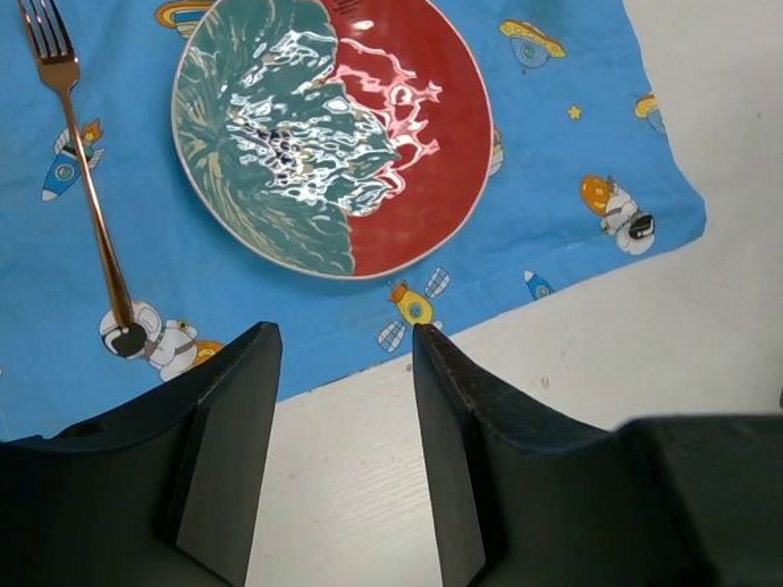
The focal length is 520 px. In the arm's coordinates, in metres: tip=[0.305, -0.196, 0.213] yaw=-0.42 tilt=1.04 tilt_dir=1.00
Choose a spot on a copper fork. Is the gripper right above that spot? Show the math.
Copper fork: pixel (58, 68)
Going straight down, the gripper lands at: (283, 341)
Error right in the picture ≈ -0.143 m
Error up in the picture ≈ 0.170 m
Picture right, in the arm's axes = (cos(yaw), sin(yaw)) = (cos(-0.42), sin(-0.42)) = (0.913, -0.408)
Picture up, in the arm's axes = (-sin(yaw), cos(yaw)) = (0.408, 0.913)
Move = error right × picture right + error up × picture up = -0.143 × (0.913, -0.408) + 0.170 × (0.408, 0.913) = (-0.061, 0.214) m
New position = tip + move = (0.305, -0.196) + (-0.061, 0.214) = (0.244, 0.018) m
Length of the move = √((-0.061)² + 0.214²) = 0.223 m
Lined up (within 0.02 m)? 0.223 ≥ 0.02, so no
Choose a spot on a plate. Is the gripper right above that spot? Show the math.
Plate: pixel (331, 118)
Going straight down, the gripper lands at: (283, 341)
Error right in the picture ≈ 0.029 m
Error up in the picture ≈ 0.151 m
Picture right, in the arm's axes = (cos(yaw), sin(yaw)) = (cos(-0.42), sin(-0.42)) = (0.913, -0.408)
Picture up, in the arm's axes = (-sin(yaw), cos(yaw)) = (0.408, 0.913)
Move = error right × picture right + error up × picture up = 0.029 × (0.913, -0.408) + 0.151 × (0.408, 0.913) = (0.088, 0.126) m
New position = tip + move = (0.305, -0.196) + (0.088, 0.126) = (0.393, -0.070) m
Length of the move = √(0.088² + 0.126²) = 0.154 m
Lined up (within 0.02 m)? 0.154 ≥ 0.02, so no
